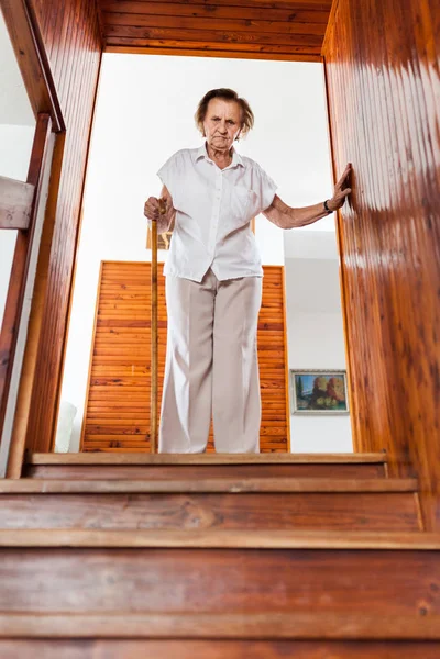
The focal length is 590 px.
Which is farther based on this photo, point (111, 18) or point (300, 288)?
point (300, 288)

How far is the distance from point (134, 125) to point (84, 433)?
2.65 m

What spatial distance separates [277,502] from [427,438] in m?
0.40

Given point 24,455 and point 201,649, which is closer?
point 201,649

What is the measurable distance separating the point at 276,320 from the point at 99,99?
7.84 feet

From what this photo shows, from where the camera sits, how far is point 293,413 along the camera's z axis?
7.74 metres

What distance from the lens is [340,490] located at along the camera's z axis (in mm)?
1427

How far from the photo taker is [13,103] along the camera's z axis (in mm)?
2623

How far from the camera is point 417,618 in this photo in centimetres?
92

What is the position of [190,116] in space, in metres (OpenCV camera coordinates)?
(-0.25, -1.82, 5.02)

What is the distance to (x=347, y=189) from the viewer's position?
7.77 ft

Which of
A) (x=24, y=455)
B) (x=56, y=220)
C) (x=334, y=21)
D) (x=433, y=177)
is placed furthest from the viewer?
(x=334, y=21)

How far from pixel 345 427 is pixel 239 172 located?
5.82m

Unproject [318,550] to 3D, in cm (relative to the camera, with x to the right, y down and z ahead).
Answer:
(18, 40, 106)

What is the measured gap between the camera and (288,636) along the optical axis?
0.90 metres

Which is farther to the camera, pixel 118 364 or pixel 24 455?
pixel 118 364

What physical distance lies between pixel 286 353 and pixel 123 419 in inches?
60.3

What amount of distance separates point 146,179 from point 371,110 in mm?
3920

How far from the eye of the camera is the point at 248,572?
3.42 feet

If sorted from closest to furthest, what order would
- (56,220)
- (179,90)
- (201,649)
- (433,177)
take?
(201,649) < (433,177) < (56,220) < (179,90)

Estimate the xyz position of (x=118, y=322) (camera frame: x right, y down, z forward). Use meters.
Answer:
(-0.91, -0.06, 5.25)

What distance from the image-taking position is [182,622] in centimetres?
90

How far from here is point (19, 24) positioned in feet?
5.62
